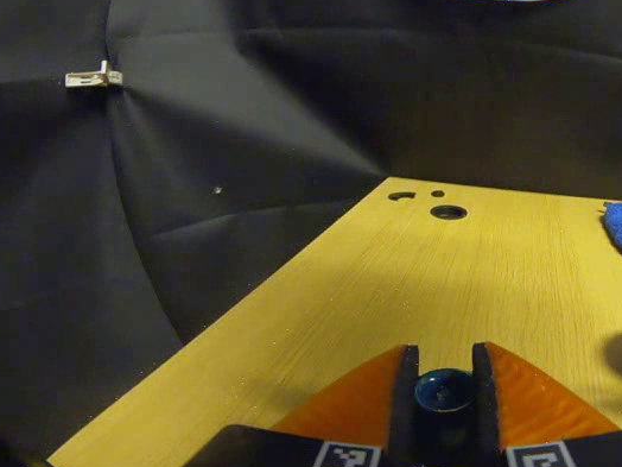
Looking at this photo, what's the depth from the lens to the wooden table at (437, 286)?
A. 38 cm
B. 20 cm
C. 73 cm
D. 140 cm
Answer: A
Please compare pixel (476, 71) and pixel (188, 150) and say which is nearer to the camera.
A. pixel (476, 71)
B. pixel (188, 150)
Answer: A
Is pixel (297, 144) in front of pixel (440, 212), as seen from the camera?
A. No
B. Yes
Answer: A
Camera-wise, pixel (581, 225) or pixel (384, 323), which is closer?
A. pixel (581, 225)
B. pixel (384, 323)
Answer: B
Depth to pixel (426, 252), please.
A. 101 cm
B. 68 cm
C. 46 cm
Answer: C
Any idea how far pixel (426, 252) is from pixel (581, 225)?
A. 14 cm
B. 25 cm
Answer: B
